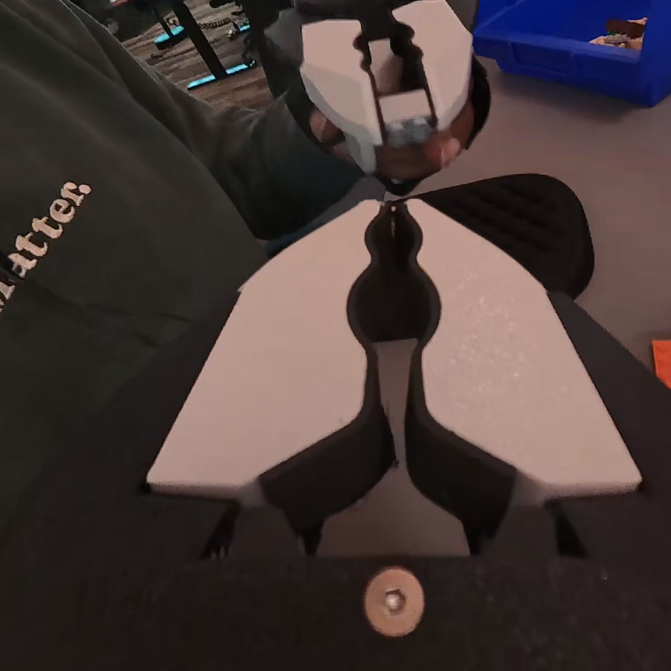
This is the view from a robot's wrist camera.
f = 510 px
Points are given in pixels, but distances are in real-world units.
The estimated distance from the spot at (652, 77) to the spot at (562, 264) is 0.19 meters.
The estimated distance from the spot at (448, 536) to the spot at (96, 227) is 0.23 meters.
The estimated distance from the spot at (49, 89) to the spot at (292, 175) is 0.16 meters.
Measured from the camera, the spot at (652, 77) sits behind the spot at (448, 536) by 0.08 meters.
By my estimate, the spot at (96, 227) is 0.28 meters from the camera.
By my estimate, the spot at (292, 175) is 0.38 meters from the camera.
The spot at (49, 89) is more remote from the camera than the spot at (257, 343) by 0.22 meters.
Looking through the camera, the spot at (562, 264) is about 0.28 meters away.
